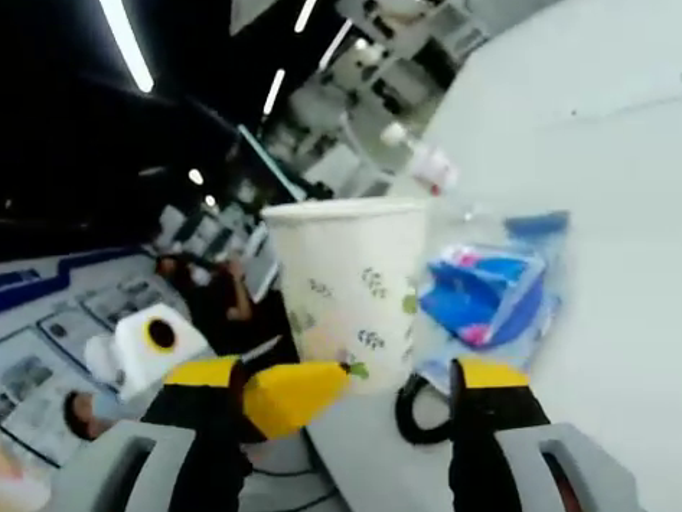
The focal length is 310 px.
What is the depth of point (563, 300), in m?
0.222
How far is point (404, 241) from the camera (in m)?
0.101
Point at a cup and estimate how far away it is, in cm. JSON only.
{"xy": [349, 253], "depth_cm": 9.8}
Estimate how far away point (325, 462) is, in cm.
32.7
